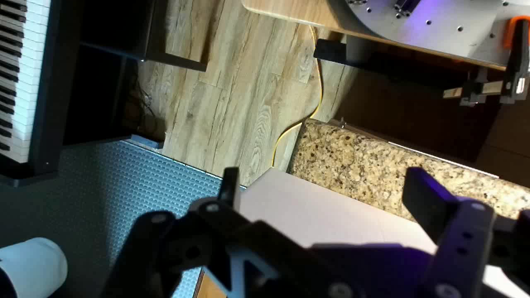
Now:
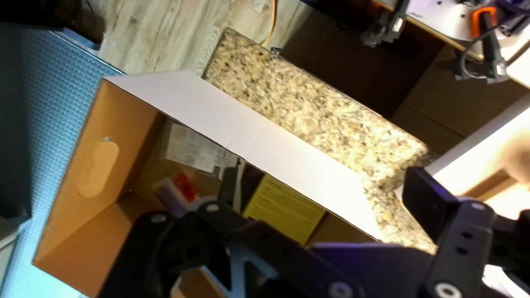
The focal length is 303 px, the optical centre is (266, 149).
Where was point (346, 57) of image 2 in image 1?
[405, 107]
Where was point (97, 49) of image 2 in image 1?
[161, 147]
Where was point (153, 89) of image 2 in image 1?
[263, 210]
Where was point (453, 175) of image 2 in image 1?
out of view
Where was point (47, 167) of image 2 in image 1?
hidden
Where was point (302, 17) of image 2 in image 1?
[349, 79]
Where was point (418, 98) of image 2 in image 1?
[504, 134]
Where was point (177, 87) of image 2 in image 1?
[279, 196]
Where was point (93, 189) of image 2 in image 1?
out of view
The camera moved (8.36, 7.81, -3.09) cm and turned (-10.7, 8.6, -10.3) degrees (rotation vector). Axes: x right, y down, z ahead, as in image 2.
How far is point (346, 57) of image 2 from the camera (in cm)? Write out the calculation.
In image 1: (405, 107)
Lens distortion: small
Corrected for the turn = (405, 107) rotated by (10.7, -8.6, 10.3) degrees = (367, 73)
Parallax in x = 367 - 346 = 21 px
Pixels from centre = 367 - 266 = 101 px
Depth = (focal length * move right - pixels from centre * move ahead) / parallax = (303 * 8.36 - 101 * (-3.09)) / 21 = (2533.08 - (-312.09)) / 21 = 2845.17 / 21 = 135.5 cm
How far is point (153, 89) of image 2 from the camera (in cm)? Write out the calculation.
In image 1: (263, 210)
Lens distortion: small
Corrected for the turn = (263, 210) rotated by (10.7, -8.6, 10.3) degrees = (212, 148)
Parallax in x = 212 - 153 = 59 px
Pixels from centre = 212 - 266 = -54 px
Depth = (focal length * move right - pixels from centre * move ahead) / parallax = (303 * 8.36 - (-54) * (-3.09)) / 59 = (2533.08 - 166.86) / 59 = 2366.22 / 59 = 40.1 cm
